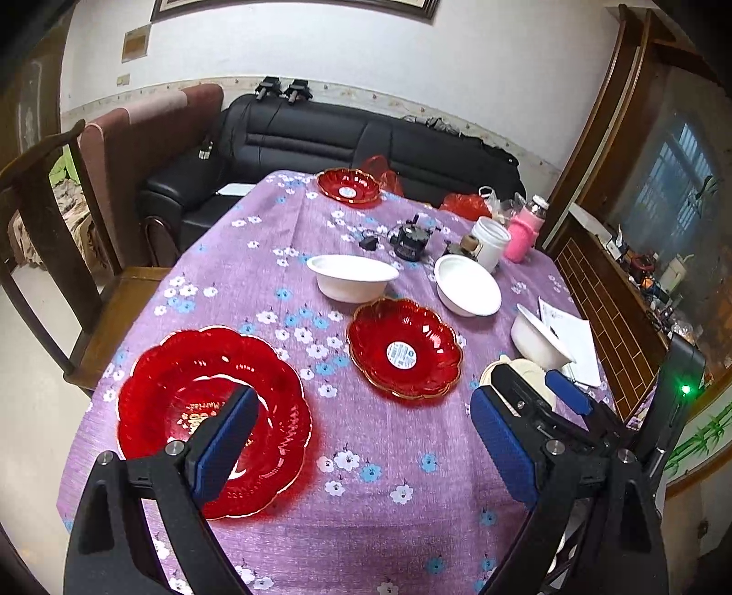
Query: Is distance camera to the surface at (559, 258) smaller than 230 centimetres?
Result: Yes
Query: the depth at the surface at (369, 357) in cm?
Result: 36.3 centimetres
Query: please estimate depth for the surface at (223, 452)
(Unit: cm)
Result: 7.8 centimetres
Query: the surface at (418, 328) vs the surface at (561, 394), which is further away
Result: The surface at (418, 328)
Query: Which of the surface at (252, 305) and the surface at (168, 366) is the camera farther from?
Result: The surface at (252, 305)
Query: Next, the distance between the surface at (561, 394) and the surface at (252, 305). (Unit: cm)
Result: 38.5 centimetres
